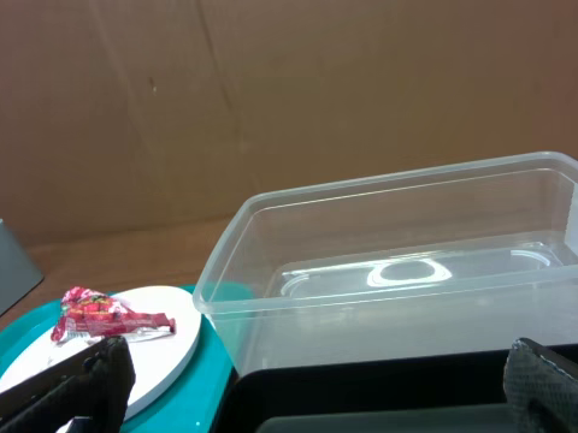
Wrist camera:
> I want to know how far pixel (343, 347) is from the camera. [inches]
11 in
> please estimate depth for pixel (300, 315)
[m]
0.26 m
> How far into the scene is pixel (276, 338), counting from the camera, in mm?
276 mm
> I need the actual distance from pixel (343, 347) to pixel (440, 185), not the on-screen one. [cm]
20 cm
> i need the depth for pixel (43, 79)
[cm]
60 cm
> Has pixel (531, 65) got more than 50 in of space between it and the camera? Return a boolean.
false
